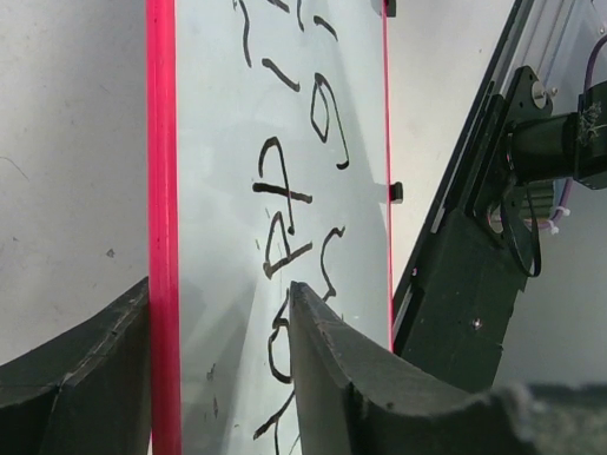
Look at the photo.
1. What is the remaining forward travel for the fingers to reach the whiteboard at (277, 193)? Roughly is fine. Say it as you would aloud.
Forty millimetres.
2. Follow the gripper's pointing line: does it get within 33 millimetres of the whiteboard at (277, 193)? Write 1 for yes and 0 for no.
1
